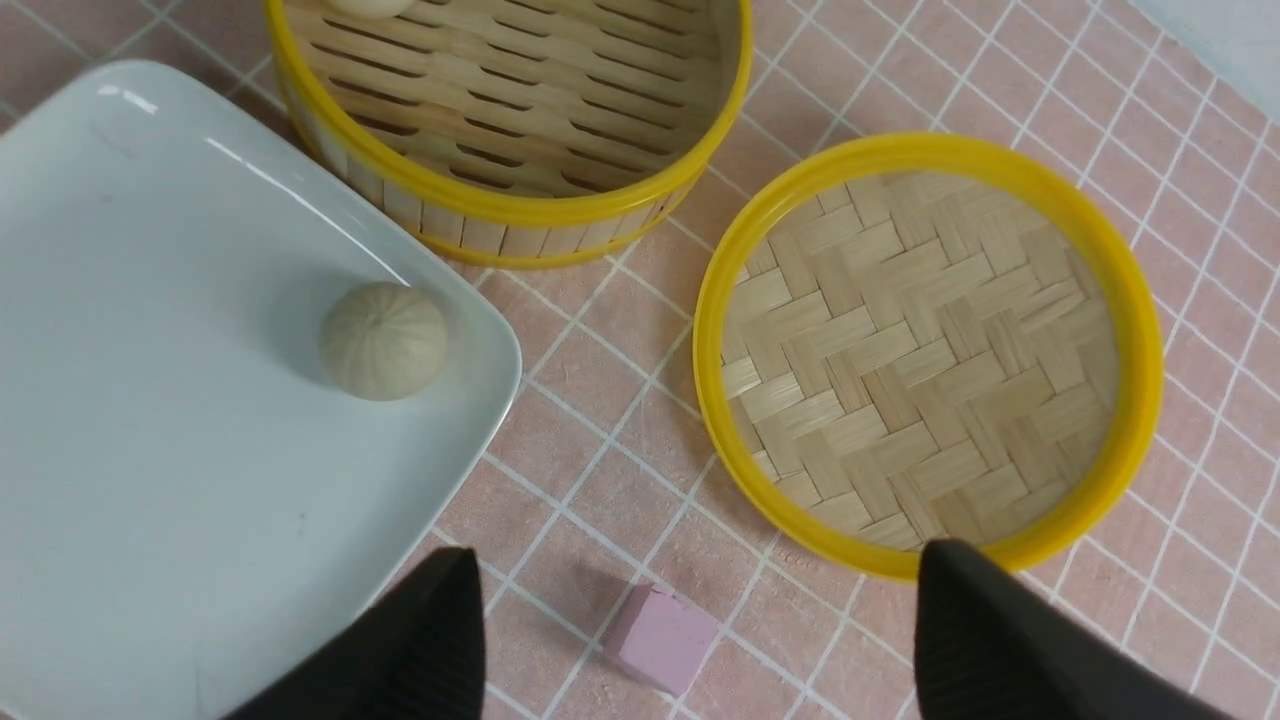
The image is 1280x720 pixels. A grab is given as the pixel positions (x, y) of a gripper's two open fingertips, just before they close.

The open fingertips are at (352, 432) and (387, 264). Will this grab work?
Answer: Yes

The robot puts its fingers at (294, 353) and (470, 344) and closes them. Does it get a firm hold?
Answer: Yes

